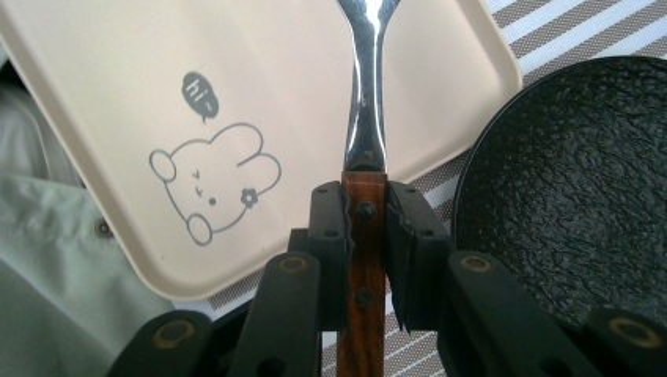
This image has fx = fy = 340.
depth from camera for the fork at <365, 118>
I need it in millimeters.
102 millimeters or so.
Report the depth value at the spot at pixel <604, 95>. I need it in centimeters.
The spot at pixel <604, 95> sits about 20.8 centimeters away.
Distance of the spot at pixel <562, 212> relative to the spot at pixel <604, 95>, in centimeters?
Just about 7.6 centimeters.
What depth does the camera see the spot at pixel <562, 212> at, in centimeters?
Maybe 21.6 centimeters.
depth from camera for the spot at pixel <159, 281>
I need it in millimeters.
Depth: 215 millimeters.
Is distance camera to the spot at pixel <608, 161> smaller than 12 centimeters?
no
